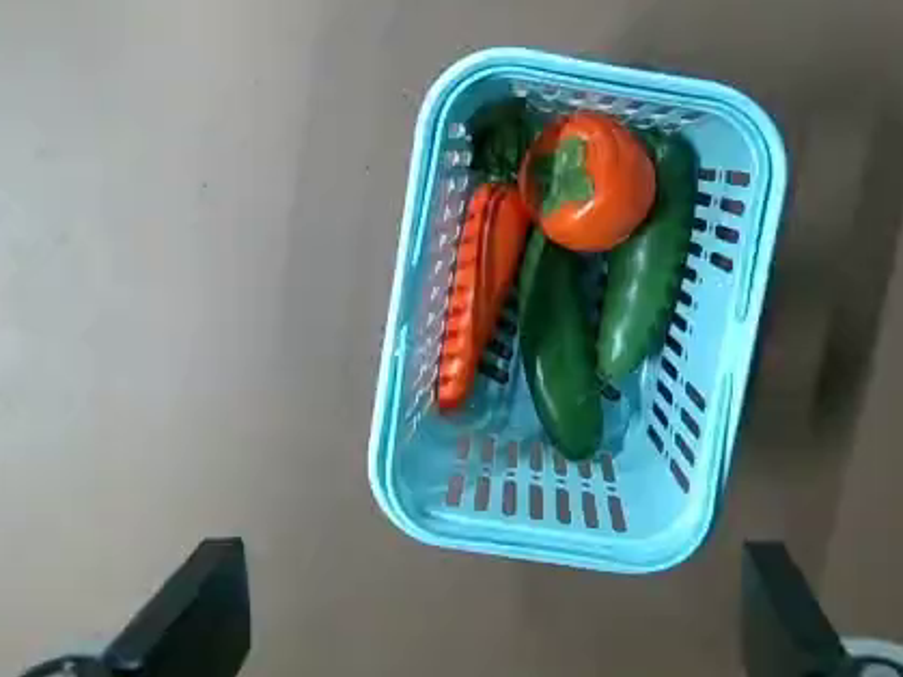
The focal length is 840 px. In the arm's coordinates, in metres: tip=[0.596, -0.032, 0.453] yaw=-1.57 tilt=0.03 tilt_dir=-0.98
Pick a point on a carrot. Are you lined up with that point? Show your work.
Carrot: at (496, 214)
Going straight down, the gripper lands at: (520, 275)
Error right in the image ≈ -0.015 m
Error up in the image ≈ 0.043 m
Image right, in the arm's axes = (cos(yaw), sin(yaw)) = (cos(-1.57), sin(-1.57)) = (0.001, -1.000)
Image up, in the arm's axes = (-sin(yaw), cos(yaw)) = (1.000, 0.001)
Move = error right × image right + error up × image up = -0.015 × (0.001, -1.000) + 0.043 × (1.000, 0.001) = (0.043, 0.015) m
New position = tip + move = (0.596, -0.032) + (0.043, 0.015) = (0.639, -0.017) m
Length of the move = √(0.043² + 0.015²) = 0.046 m
Lined up (within 0.02 m)? 0.046 ≥ 0.02, so no
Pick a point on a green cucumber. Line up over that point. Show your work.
Green cucumber: at (554, 333)
Going straight down, the gripper lands at: (520, 275)
Error right in the image ≈ 0.023 m
Error up in the image ≈ -0.038 m
Image right, in the arm's axes = (cos(yaw), sin(yaw)) = (cos(-1.57), sin(-1.57)) = (0.001, -1.000)
Image up, in the arm's axes = (-sin(yaw), cos(yaw)) = (1.000, 0.001)
Move = error right × image right + error up × image up = 0.023 × (0.001, -1.000) + (-0.038) × (1.000, 0.001) = (-0.038, -0.023) m
New position = tip + move = (0.596, -0.032) + (-0.038, -0.023) = (0.558, -0.055) m
Length of the move = √((-0.038)² + (-0.023)²) = 0.044 m
Lined up already (within 0.02 m)? 0.044 ≥ 0.02, so no
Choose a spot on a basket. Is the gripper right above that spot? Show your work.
Basket: at (473, 479)
Going straight down, the gripper lands at: (520, 275)
Error right in the image ≈ -0.031 m
Error up in the image ≈ -0.122 m
Image right, in the arm's axes = (cos(yaw), sin(yaw)) = (cos(-1.57), sin(-1.57)) = (0.001, -1.000)
Image up, in the arm's axes = (-sin(yaw), cos(yaw)) = (1.000, 0.001)
Move = error right × image right + error up × image up = -0.031 × (0.001, -1.000) + (-0.122) × (1.000, 0.001) = (-0.122, 0.031) m
New position = tip + move = (0.596, -0.032) + (-0.122, 0.031) = (0.474, -0.001) m
Length of the move = √((-0.122)² + 0.031²) = 0.126 m
Lined up (within 0.02 m)? 0.126 ≥ 0.02, so no
